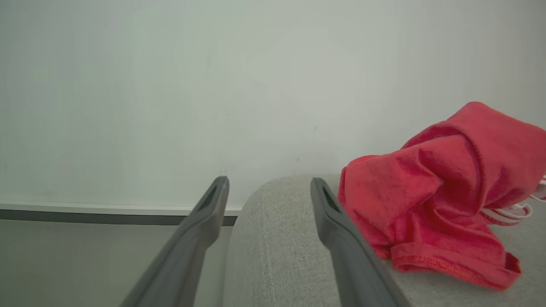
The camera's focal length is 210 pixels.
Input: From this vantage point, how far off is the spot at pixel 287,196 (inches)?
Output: 10.7
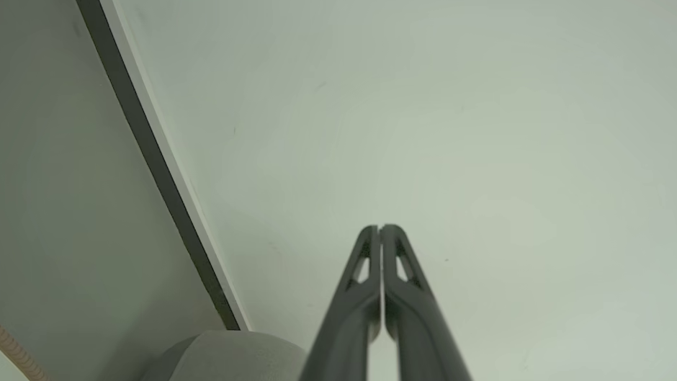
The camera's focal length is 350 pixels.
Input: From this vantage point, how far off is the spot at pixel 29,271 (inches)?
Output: 19.8
